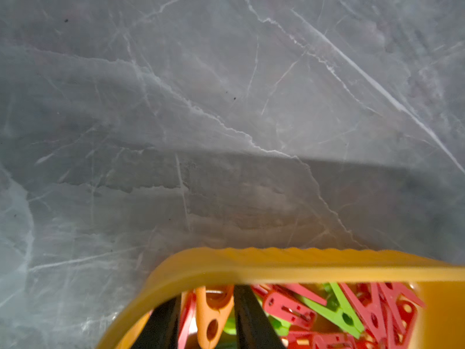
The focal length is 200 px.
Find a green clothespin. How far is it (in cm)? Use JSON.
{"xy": [339, 311], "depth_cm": 13.2}
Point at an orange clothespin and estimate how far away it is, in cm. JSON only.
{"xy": [209, 308], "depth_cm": 11.7}
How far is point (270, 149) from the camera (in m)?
0.149
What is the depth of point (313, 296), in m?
0.134
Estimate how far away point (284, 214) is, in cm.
15.0
